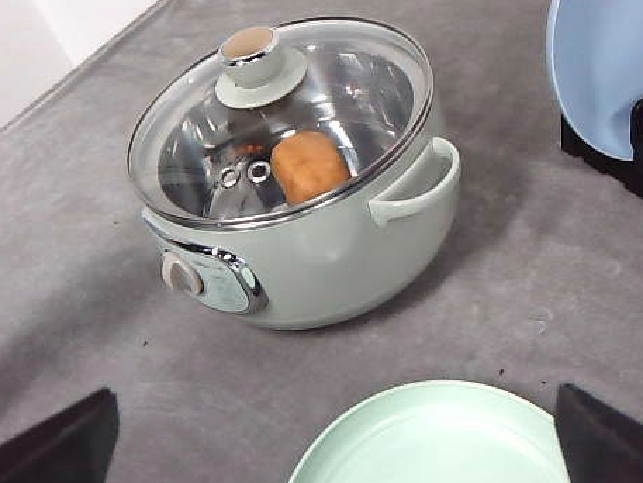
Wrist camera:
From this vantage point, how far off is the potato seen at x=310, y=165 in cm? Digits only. 49.2
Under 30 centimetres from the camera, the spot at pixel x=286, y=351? no
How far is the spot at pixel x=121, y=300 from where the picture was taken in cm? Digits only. 59.5
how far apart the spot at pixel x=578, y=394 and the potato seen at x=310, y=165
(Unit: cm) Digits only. 38.9
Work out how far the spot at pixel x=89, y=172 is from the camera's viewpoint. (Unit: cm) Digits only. 75.8
